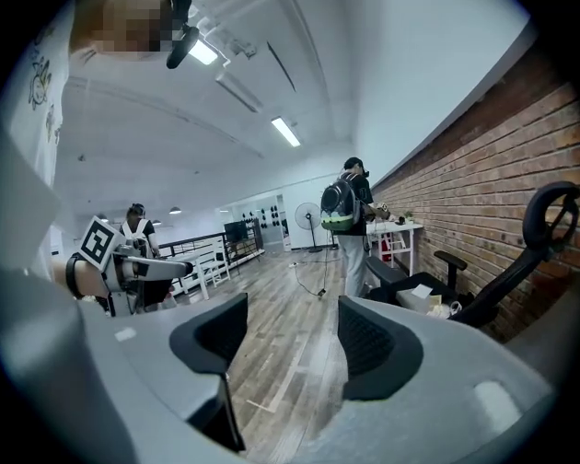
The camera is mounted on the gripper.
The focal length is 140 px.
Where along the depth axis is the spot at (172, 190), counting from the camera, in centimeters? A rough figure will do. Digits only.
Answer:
354
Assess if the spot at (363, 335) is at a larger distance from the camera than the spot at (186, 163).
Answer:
Nope
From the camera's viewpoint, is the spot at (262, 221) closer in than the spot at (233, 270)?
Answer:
Nope
